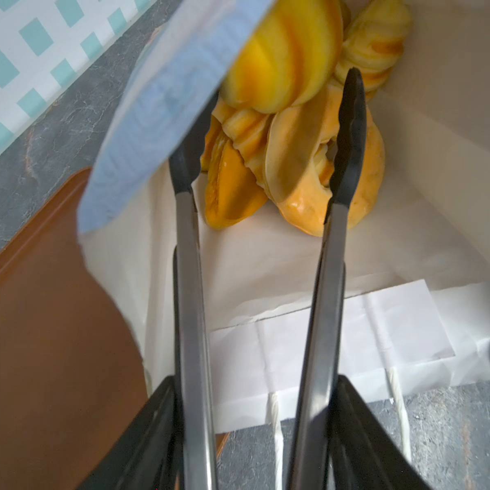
To bring the flat orange-brown tray at (5, 360) to the horizontal middle of the image, push it to the right.
The horizontal direction the glossy golden-yellow fake bread at (285, 55) must move in the image to reach the flat orange-brown tray at (5, 360) is left.
the glossy golden-yellow fake bread at (285, 55) is the destination; in depth from the camera, the flat orange-brown tray at (5, 360) goes closer
